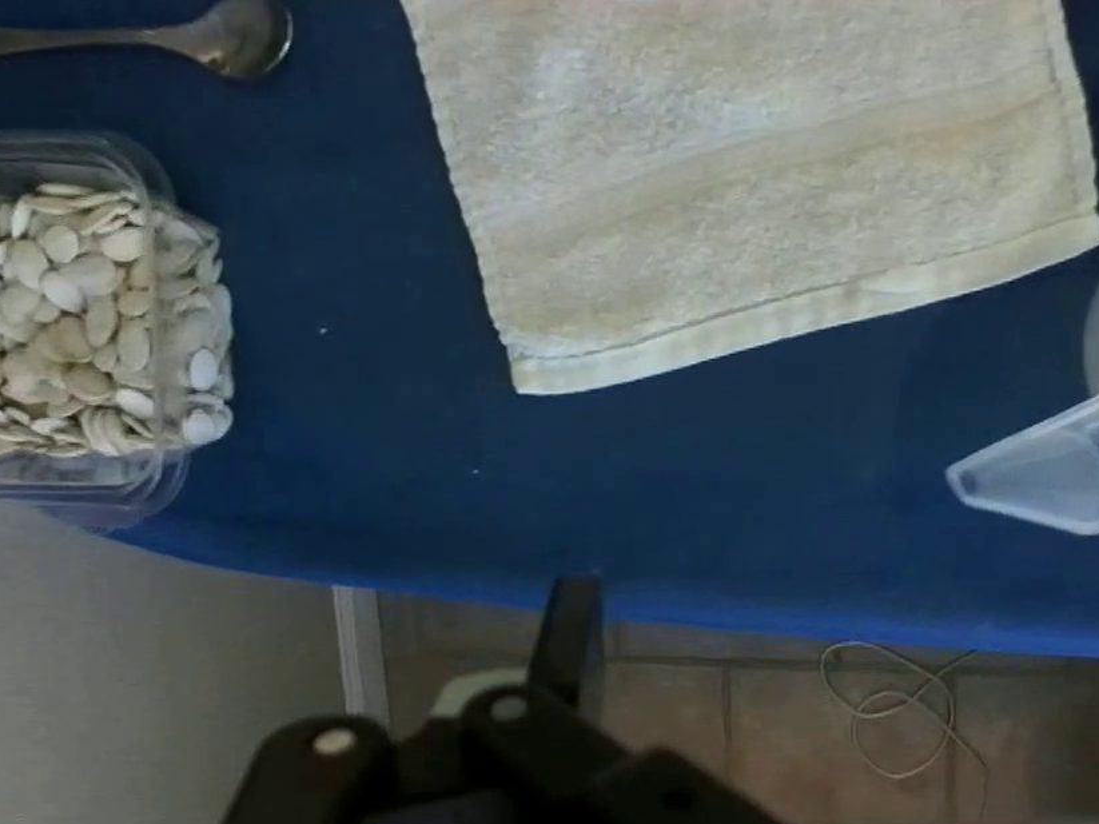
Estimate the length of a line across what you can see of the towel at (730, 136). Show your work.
Actual size ≈ 23.7 cm
Edge pixels: (461, 204), (1069, 52)
Apparent size = √((1069 - 461)² + (204 - 52)²) = 627 px
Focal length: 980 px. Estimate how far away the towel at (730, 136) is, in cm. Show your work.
Depth = focal length · actual size / apparent size = 980 · 23.7 / 627 = 37.0 cm
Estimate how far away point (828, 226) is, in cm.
37.5
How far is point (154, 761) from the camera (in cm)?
103.7
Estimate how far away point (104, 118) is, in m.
0.415
